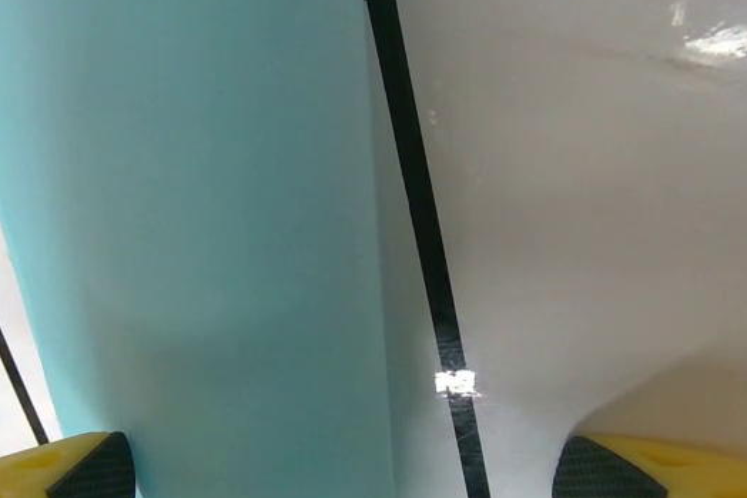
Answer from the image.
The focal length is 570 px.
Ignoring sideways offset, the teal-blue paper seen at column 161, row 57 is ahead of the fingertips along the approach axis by 2cm.
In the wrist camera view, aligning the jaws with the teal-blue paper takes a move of 3cm left and 6cm up.
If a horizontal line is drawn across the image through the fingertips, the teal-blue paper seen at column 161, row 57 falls above it.
